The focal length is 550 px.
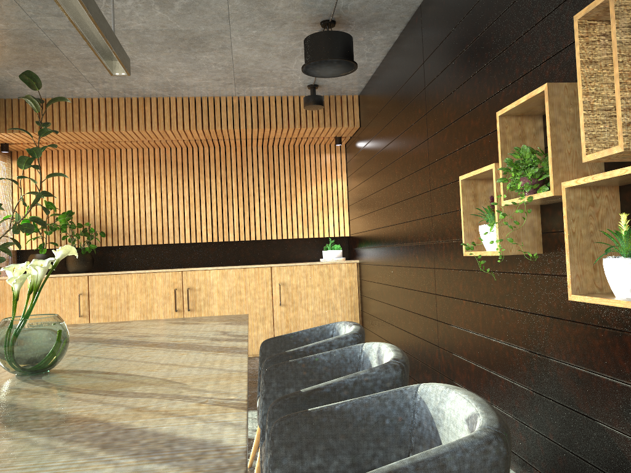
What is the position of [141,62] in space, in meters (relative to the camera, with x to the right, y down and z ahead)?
(-1.84, -1.84, 5.78)

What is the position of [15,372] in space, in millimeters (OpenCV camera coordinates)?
(-1235, 561, 2247)

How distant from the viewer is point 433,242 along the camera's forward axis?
4.71 m

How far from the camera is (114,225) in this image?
7990 millimetres

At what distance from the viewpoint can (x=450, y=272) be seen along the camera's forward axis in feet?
13.9

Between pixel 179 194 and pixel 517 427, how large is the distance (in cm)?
610

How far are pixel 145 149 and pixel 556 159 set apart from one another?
6818 mm

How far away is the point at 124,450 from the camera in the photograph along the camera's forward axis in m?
1.32

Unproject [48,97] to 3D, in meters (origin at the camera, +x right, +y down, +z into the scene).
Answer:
(-3.34, -1.74, 6.84)

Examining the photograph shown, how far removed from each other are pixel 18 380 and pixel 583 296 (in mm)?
2278

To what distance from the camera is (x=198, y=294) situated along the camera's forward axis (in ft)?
24.6

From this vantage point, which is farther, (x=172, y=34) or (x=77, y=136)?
(x=77, y=136)

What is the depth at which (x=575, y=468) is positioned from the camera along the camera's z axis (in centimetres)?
269

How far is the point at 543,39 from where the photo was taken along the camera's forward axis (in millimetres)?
2812

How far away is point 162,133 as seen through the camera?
284 inches

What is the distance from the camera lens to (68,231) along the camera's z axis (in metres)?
7.91

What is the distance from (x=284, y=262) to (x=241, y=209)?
3.47 ft

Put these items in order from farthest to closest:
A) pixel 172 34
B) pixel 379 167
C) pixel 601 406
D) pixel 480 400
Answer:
1. pixel 379 167
2. pixel 172 34
3. pixel 601 406
4. pixel 480 400

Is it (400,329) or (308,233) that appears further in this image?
(308,233)

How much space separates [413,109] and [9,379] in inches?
154

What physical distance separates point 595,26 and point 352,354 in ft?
5.87

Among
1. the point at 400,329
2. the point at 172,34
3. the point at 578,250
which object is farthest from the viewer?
the point at 400,329

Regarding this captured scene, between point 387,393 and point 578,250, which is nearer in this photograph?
point 387,393
